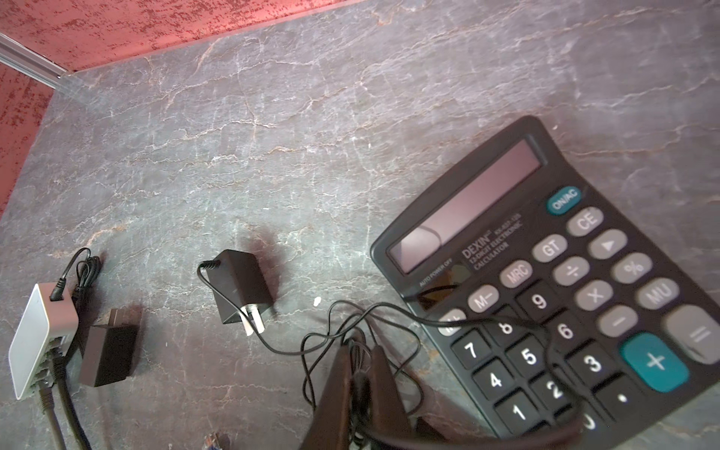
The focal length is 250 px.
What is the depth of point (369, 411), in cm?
7.4
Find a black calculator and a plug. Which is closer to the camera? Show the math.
Black calculator: at (511, 231), depth ≈ 14.3 cm
Plug: at (236, 277), depth ≈ 19.7 cm
Comparison: 14.3 < 19.7
Closer: black calculator
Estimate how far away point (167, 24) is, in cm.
37.2
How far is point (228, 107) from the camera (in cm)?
29.8
